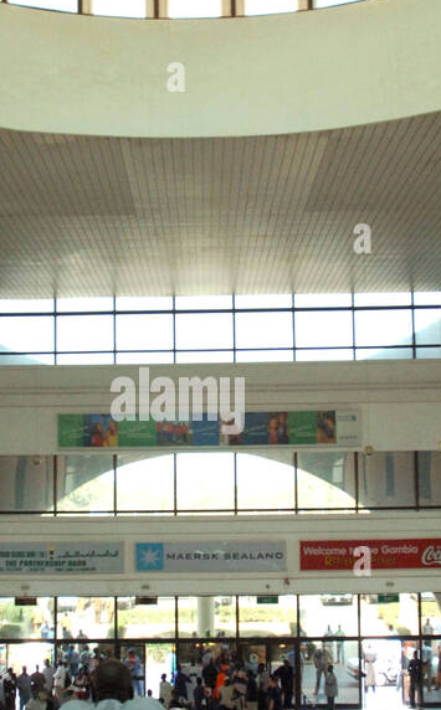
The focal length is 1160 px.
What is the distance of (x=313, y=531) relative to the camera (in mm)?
27113

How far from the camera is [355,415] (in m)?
27.7

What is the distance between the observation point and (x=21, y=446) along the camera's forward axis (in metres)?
27.5

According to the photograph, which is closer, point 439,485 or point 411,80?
point 411,80

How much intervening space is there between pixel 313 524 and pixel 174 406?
4331mm

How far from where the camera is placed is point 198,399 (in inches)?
1093

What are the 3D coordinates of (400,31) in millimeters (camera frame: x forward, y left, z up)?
(15795, -2360, 4230)

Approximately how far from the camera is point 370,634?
27.1 metres

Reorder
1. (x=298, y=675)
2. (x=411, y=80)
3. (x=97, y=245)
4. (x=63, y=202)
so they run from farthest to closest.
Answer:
(x=298, y=675) → (x=97, y=245) → (x=63, y=202) → (x=411, y=80)

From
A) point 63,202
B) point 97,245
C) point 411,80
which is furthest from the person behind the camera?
point 97,245

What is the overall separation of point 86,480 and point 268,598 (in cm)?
520

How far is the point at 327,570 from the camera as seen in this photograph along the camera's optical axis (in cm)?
2701

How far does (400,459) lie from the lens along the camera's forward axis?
27.7 meters

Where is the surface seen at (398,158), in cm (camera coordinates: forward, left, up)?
(1709, -254, 280)

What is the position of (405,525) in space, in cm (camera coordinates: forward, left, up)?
(2717, -435, -403)

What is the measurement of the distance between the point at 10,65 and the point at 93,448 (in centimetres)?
1320

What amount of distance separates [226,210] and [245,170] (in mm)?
2475

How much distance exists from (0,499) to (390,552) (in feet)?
30.8

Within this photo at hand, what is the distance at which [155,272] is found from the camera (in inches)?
1009

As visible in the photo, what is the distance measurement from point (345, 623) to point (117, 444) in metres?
6.89

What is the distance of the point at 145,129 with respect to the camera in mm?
16041

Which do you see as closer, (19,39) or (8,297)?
(19,39)

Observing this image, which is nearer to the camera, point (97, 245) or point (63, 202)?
point (63, 202)
